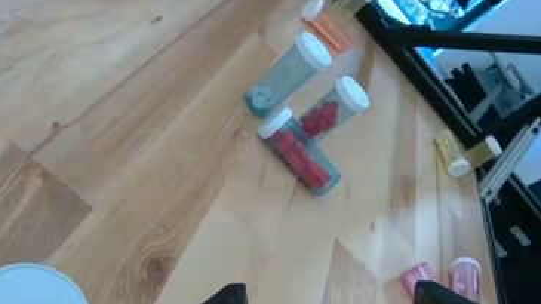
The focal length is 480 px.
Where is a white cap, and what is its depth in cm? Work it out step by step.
Position in the image: (313, 51)
Edge pixels: (298, 36), (328, 65)
Size in the image = sqrt((328 - 298)^2 + (65 - 36)^2) = 42 px
Actual size: about 2.6 cm
Depth = focal length * actual size / size in the image = 480 * 2.6 / 42 = 29.7 cm
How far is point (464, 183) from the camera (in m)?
0.643
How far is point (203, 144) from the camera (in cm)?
28.1
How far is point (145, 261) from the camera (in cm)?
21.1
